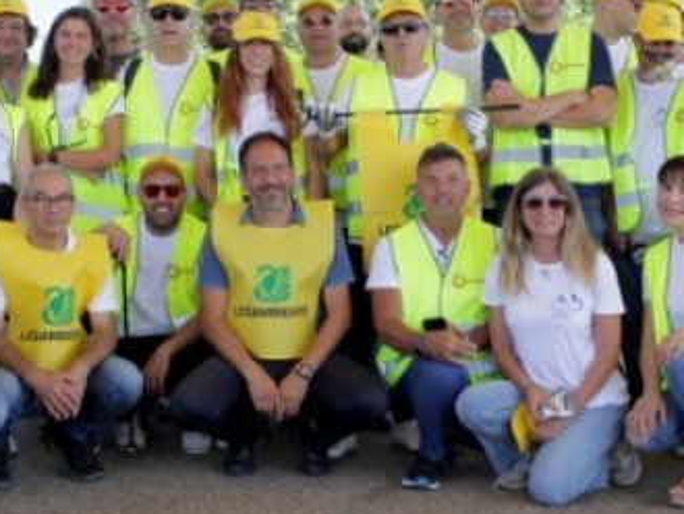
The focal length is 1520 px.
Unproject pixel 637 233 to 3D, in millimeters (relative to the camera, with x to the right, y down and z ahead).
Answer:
(1320, -112, 6899)

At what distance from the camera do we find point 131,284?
6656mm

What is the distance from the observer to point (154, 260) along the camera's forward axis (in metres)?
6.66

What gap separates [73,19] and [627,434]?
2933mm

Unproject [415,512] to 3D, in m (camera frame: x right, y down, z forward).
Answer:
(0.27, 0.93, 5.66)

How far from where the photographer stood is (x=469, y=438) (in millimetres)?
6155

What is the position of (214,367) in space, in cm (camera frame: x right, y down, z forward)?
(-52, 45, 625)

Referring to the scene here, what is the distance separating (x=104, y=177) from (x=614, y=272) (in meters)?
2.32

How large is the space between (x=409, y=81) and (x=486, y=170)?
22.4 inches

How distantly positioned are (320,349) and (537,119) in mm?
1383

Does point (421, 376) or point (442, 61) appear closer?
point (421, 376)

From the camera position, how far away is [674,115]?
6836 millimetres

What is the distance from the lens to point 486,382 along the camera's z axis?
611 centimetres

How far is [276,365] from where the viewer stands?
6.32m

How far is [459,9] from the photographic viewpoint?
780 cm

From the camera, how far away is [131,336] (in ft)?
21.9

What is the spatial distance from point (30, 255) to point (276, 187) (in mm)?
1032

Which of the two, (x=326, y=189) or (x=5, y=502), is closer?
(x=5, y=502)

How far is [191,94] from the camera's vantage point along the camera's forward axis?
6748 mm

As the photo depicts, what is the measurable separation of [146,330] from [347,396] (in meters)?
1.04

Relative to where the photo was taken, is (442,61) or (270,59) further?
(442,61)
